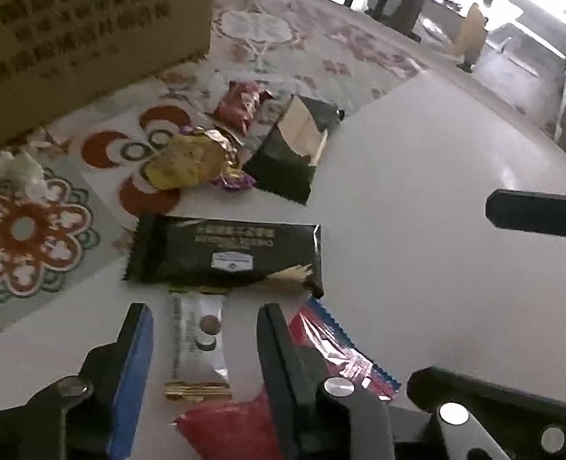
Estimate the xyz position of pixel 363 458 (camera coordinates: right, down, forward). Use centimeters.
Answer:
(1.6, 4.0, 6.0)

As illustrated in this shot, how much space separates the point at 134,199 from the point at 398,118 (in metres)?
0.206

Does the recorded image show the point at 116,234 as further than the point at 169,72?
No

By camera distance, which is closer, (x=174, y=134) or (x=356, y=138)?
(x=174, y=134)

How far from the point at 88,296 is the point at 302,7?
392 mm

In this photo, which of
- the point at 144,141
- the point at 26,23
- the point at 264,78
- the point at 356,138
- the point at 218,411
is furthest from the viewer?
the point at 264,78

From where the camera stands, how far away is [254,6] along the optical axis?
0.378m

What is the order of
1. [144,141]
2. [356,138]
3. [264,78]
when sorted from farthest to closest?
1. [264,78]
2. [356,138]
3. [144,141]

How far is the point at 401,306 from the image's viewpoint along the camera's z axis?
19.0 cm

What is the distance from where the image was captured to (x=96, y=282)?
0.545ft

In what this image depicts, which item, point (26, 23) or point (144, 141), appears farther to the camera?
point (144, 141)

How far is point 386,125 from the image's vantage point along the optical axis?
0.913 feet

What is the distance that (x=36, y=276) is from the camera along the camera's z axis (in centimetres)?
16.1

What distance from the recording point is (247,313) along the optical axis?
0.173 metres

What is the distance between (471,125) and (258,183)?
0.214 meters

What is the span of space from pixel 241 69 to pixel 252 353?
223 millimetres

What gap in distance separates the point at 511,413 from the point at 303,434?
58 mm

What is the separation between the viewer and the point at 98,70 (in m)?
0.225

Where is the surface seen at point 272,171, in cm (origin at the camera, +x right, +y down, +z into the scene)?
(-0.6, -3.3, 21.7)

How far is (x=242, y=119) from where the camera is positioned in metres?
0.229

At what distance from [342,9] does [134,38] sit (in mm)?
279

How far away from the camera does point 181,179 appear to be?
0.197m

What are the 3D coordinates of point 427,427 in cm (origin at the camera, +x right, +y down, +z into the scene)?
(3.4, 4.3, 7.4)
